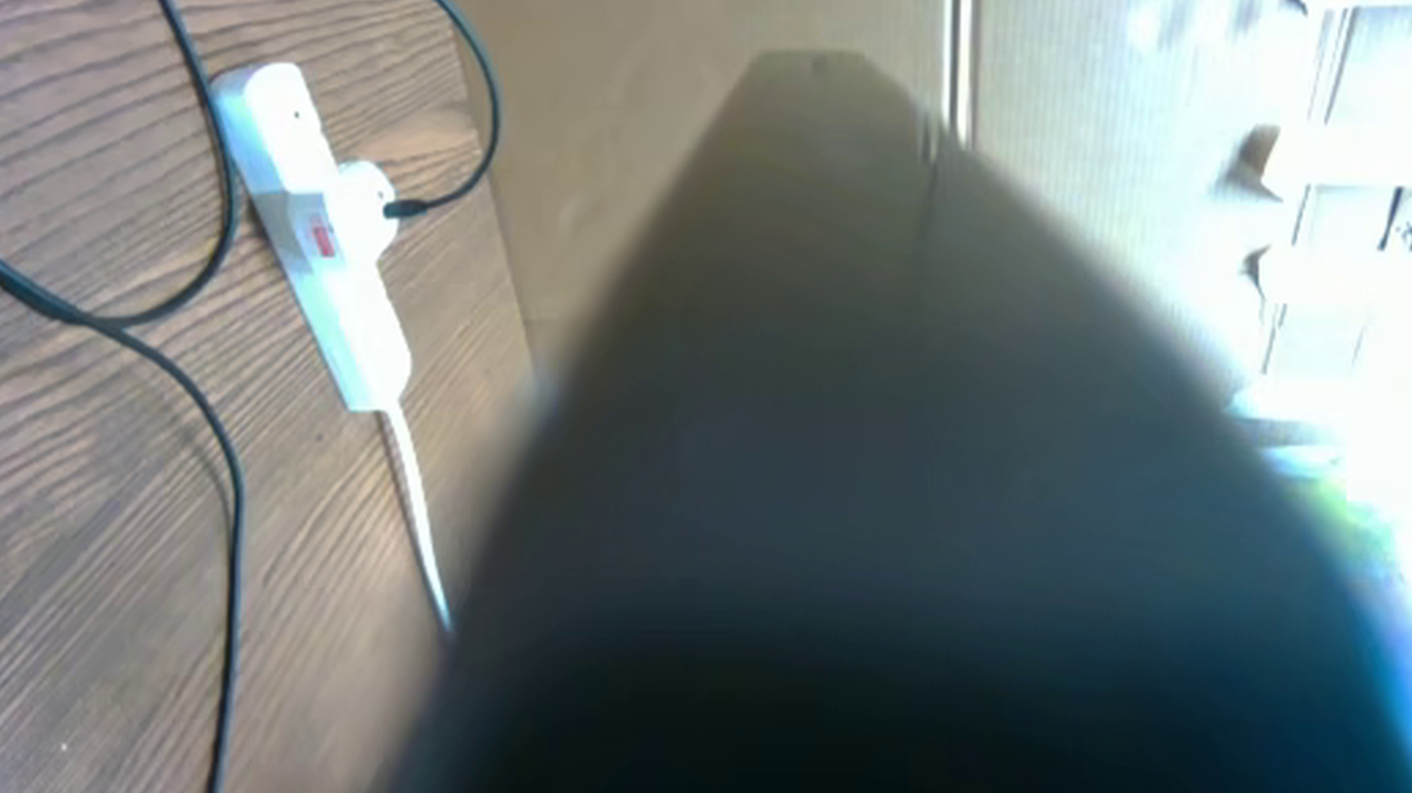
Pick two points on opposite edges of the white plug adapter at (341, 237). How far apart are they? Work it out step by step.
Physical size ≈ 19.9 cm
Edge pixels: (262, 65), (406, 378)
Size in the image = √((406 − 262)² + (378 − 65)²) = 345 px
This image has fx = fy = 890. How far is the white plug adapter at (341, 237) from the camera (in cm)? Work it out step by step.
Distance = focal length × physical size / size in the image = 890 × 19.9 / 345 = 51.3 cm
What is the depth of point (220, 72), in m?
0.46
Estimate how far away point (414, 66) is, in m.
0.69
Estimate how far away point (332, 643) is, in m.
0.54
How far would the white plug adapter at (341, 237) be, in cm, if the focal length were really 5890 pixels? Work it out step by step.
Distance = focal length × physical size / size in the image = 5890 × 19.9 / 345 = 339.7 cm
